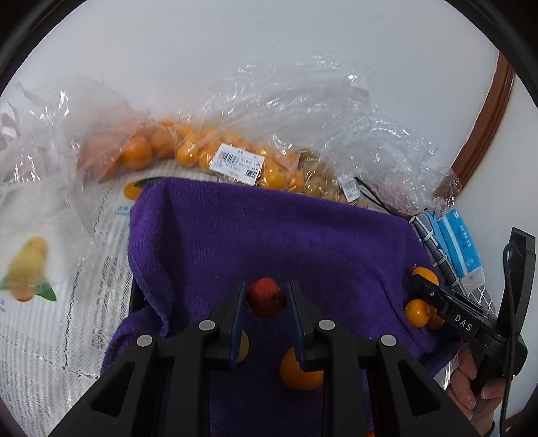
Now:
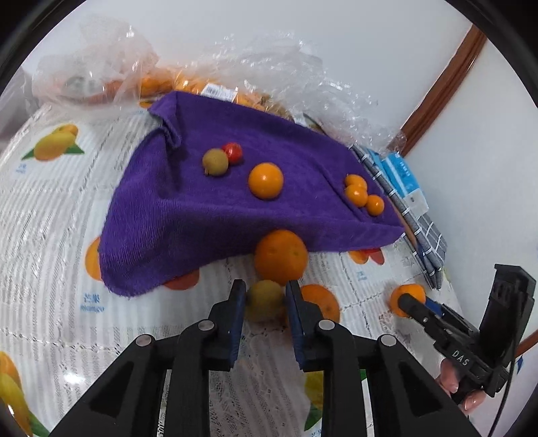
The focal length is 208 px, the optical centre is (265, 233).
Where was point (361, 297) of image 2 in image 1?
out of view
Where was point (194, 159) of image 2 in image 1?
hidden
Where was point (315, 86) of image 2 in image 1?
[366, 133]
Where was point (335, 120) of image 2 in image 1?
[388, 175]
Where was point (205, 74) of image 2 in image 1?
[218, 127]
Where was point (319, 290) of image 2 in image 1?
out of view
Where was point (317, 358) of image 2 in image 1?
on the gripper
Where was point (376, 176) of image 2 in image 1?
[438, 263]
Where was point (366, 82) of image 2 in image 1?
[419, 118]
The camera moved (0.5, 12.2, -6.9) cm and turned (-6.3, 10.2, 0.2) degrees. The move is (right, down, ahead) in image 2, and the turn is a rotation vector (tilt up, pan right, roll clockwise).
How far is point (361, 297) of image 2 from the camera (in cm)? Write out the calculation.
Match in image 1: out of view, so can't triangulate
Depth ≈ 19.1 cm
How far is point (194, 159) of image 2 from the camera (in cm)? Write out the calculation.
Match in image 1: hidden, so can't triangulate
Depth ≈ 18.8 cm
